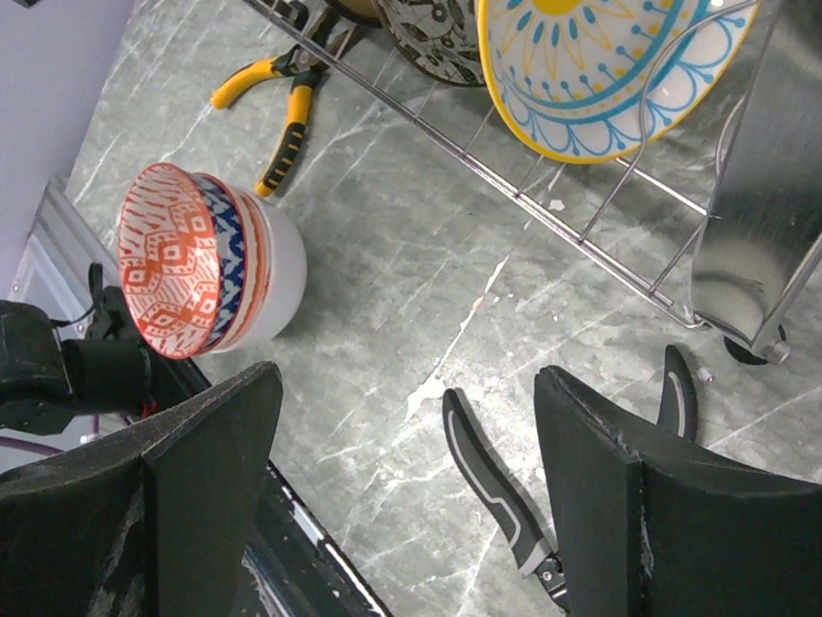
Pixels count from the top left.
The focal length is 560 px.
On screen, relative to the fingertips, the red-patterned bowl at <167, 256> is higher.
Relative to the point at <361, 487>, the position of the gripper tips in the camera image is higher.
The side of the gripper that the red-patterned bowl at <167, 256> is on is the left.
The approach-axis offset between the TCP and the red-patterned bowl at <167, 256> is 19.2 centimeters.
